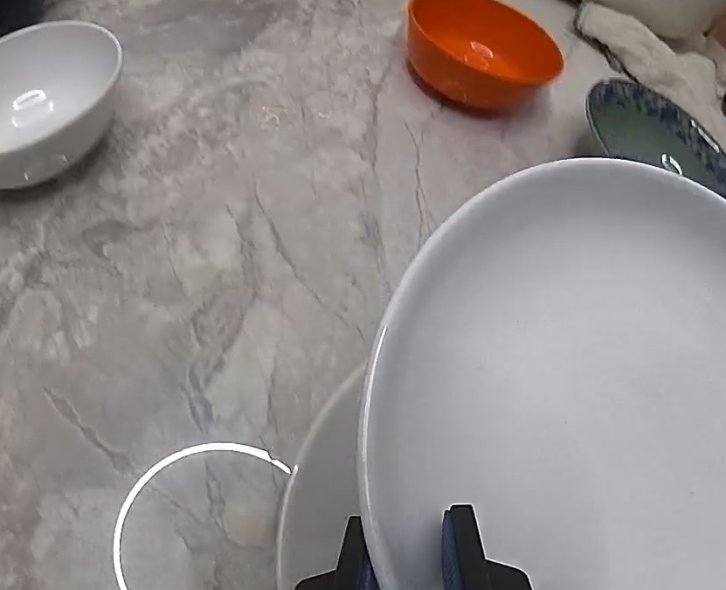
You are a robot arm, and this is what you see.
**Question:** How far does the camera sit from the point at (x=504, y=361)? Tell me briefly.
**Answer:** Looking through the camera, the point at (x=504, y=361) is about 13.1 cm away.

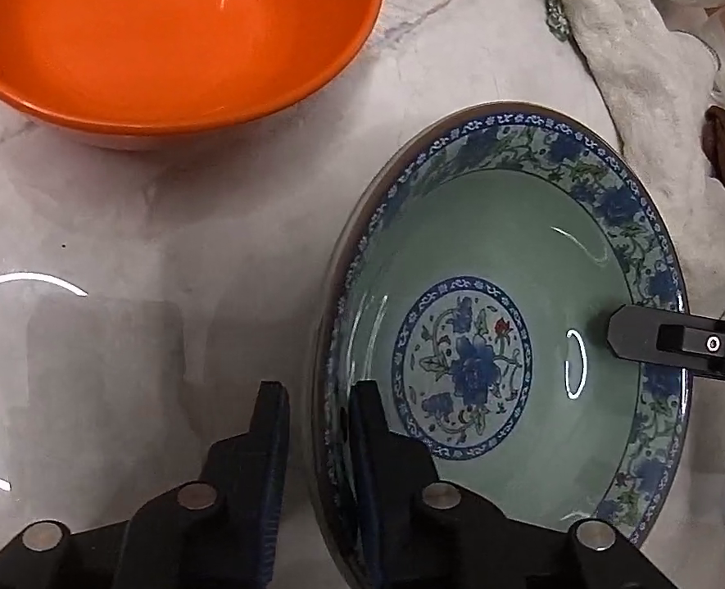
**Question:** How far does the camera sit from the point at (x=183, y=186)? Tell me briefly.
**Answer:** Looking through the camera, the point at (x=183, y=186) is about 13.5 cm away.

